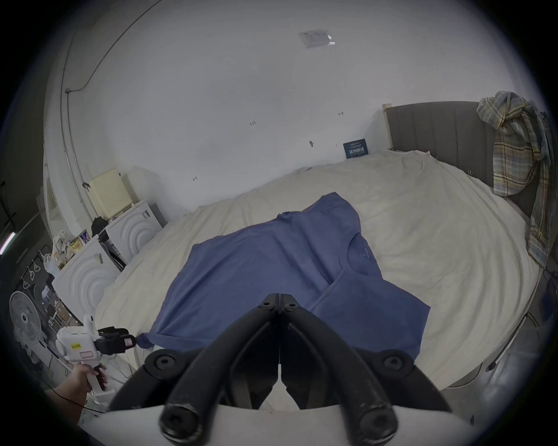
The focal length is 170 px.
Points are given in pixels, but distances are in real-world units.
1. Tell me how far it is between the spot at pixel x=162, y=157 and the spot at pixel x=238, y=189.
0.806 metres.
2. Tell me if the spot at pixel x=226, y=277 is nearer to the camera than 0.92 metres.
Yes.
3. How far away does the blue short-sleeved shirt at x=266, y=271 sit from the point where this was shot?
0.395 metres.
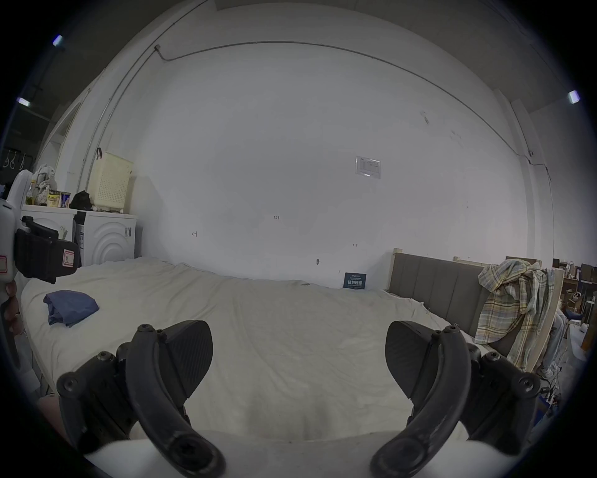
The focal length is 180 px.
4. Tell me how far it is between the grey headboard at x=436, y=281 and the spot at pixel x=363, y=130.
1.298 metres.
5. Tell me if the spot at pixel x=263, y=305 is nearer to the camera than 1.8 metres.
Yes.
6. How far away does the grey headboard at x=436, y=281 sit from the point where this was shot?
0.712 metres.
